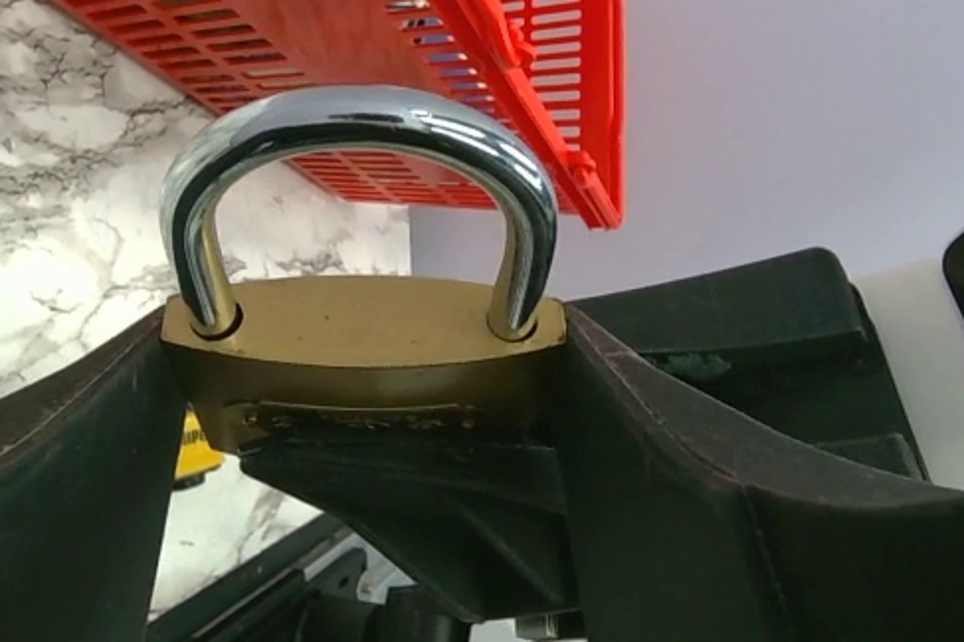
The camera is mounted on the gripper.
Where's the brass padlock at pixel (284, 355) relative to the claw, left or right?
left

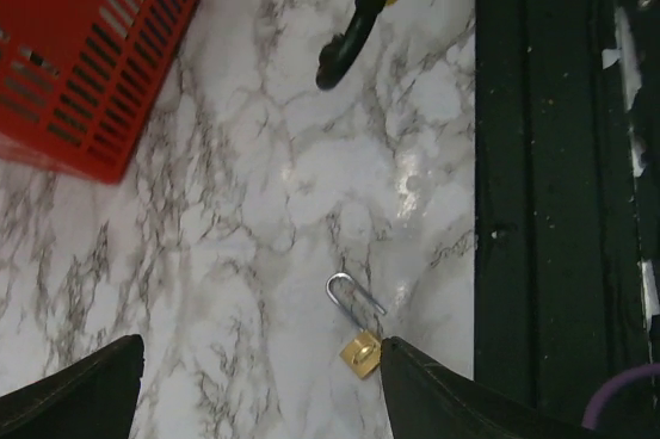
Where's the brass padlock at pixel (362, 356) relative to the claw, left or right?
right

